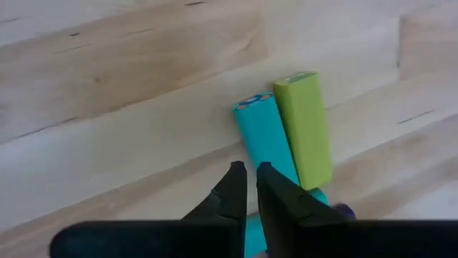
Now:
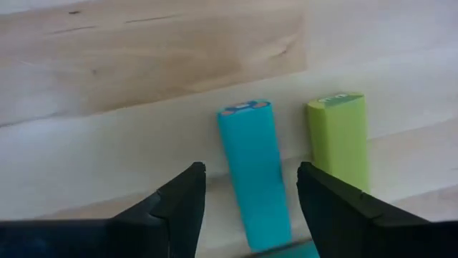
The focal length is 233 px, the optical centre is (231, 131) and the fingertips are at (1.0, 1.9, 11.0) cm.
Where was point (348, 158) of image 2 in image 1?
[311, 124]
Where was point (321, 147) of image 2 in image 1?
[289, 118]
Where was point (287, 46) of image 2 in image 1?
[250, 40]
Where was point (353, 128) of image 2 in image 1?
[312, 99]
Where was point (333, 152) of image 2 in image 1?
[299, 121]
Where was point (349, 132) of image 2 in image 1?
[309, 103]
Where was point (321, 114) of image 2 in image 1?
[286, 90]
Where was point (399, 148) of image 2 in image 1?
[352, 112]
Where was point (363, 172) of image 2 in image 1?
[323, 137]
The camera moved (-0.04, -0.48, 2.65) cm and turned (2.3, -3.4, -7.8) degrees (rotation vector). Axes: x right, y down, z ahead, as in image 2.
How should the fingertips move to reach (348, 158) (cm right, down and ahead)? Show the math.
Match in image 1: (311, 124)
Lens distortion: small
Corrected for the turn = (311, 124) rotated by (-2.3, 3.4, 7.8) degrees = (326, 145)
Disparity in x = 326 - 348 = -22 px
Pixels from centre = 326 - 231 = 95 px
Depth = (focal length * move right - pixels from centre * move ahead) / disparity = (233 * (-0.04) - 95 * 2.65) / (-22) = (-9.32 - 251.75) / (-22) = -261.07 / (-22) = 11.9 cm
Right of the camera = (x - centre x) * depth / focal length = (348 - 231) * 11.9 / 233 = 6.0 cm
Down from the camera = (y - centre y) * depth / focal length = (158 - 131) * 11.9 / 233 = 1.4 cm
From the fingertips = (right, down, depth) - fingertips = (6.0, 1.4, 11.9) - (1.0, 1.9, 11.0) = (5.0, -0.5, 0.9) cm
Would the fingertips close on that exact spot? no
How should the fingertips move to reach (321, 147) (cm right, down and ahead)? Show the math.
Match in image 1: (289, 118)
Lens distortion: small
Corrected for the turn = (289, 118) rotated by (-2.3, 3.4, 7.8) degrees = (304, 136)
Disparity in x = 304 - 321 = -17 px
Pixels from centre = 304 - 231 = 73 px
Depth = (focal length * move right - pixels from centre * move ahead) / disparity = (233 * (-0.04) - 73 * 2.65) / (-17) = (-9.32 - 193.45) / (-17) = -202.77 / (-17) = 11.9 cm
Right of the camera = (x - centre x) * depth / focal length = (321 - 231) * 11.9 / 233 = 4.6 cm
Down from the camera = (y - centre y) * depth / focal length = (147 - 131) * 11.9 / 233 = 0.8 cm
From the fingertips = (right, down, depth) - fingertips = (4.6, 0.8, 11.9) - (1.0, 1.9, 11.0) = (3.6, -1.1, 0.9) cm
Would the fingertips close on that exact spot? maybe
